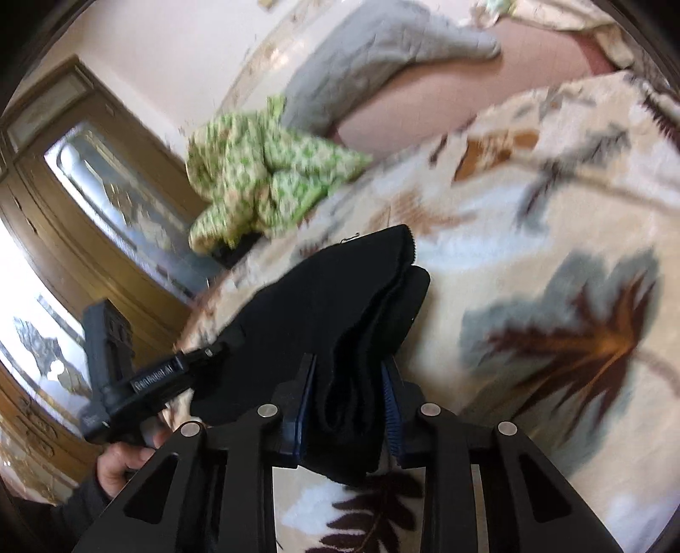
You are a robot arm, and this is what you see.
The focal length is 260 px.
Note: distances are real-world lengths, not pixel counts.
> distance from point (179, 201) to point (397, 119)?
1.214 m.
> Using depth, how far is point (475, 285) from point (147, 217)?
1.462 m.
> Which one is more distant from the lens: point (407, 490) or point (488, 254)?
Point (488, 254).
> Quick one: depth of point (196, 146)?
0.570 m.
